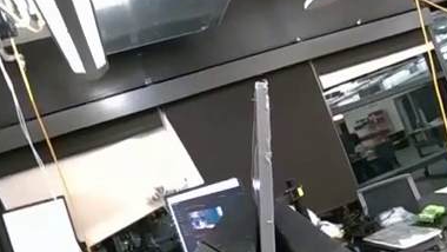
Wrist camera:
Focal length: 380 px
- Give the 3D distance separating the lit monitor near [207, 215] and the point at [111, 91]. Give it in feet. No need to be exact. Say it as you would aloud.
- seven feet
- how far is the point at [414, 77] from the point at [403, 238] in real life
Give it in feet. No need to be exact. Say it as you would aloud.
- seven feet
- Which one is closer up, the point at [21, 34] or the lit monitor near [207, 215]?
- the lit monitor near [207, 215]
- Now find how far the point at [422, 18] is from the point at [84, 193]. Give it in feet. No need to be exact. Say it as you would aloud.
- twelve feet
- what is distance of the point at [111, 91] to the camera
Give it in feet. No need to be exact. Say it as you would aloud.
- ten feet
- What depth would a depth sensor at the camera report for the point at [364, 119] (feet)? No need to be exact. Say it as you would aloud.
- twelve feet
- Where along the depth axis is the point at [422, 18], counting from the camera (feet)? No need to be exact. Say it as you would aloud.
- twelve feet
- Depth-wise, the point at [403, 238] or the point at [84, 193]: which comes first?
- the point at [403, 238]
